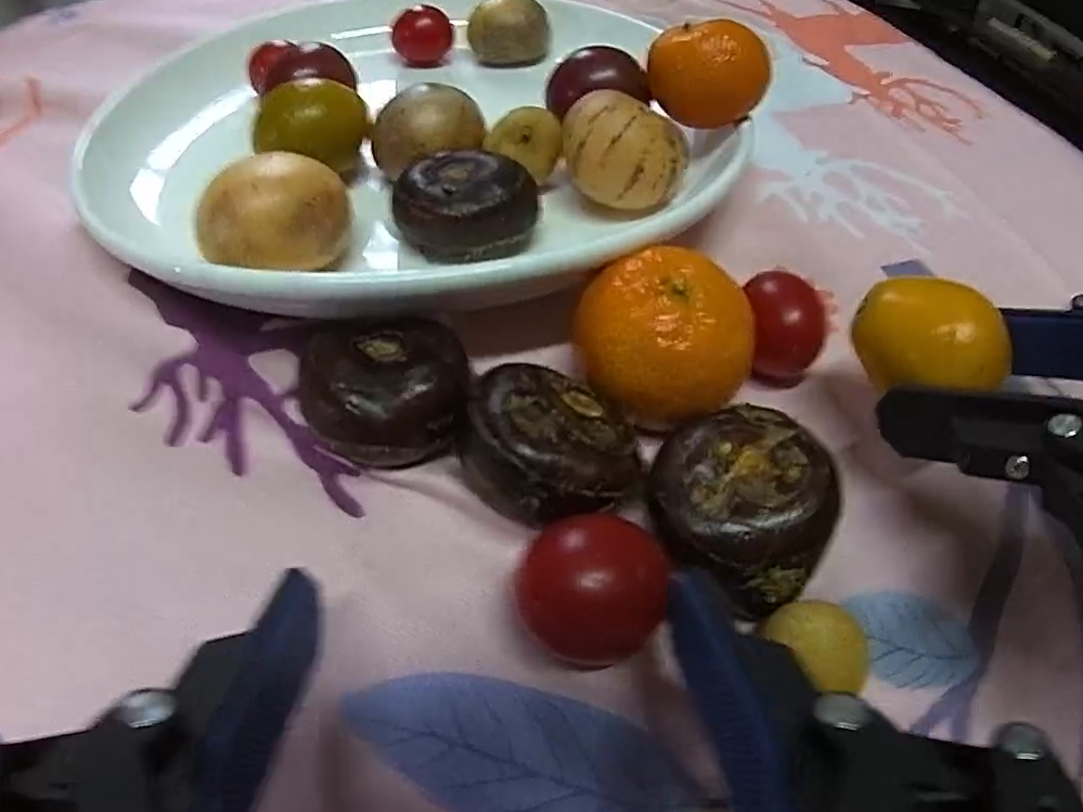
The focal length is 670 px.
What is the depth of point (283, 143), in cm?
19.8
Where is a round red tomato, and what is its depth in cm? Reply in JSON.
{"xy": [591, 581], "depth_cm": 11.6}
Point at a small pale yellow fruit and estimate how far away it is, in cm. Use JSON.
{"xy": [832, 649], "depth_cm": 10.9}
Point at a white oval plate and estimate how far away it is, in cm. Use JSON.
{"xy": [164, 136], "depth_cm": 23.9}
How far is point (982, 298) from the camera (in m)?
0.129
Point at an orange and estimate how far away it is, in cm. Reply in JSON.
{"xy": [664, 332], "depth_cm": 14.7}
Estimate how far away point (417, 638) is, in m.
0.133
